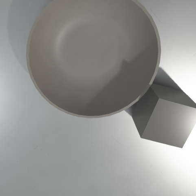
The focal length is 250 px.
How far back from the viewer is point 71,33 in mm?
291

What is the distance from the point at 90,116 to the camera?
30.1cm

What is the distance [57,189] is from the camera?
38.8 cm

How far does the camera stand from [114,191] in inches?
15.67

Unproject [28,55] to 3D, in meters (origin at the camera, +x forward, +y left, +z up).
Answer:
(0.266, 0.075, 0.045)

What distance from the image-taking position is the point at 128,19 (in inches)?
11.02

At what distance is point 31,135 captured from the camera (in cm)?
34.6

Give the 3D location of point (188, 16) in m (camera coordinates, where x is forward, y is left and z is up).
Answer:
(0.299, -0.102, 0.093)

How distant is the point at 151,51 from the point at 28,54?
0.134m

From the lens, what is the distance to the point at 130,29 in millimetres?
287

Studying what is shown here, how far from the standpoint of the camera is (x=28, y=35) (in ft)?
0.955

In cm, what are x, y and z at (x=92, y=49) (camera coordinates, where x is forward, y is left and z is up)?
(30.0, 0.7, 5.7)

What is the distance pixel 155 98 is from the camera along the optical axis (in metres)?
0.287
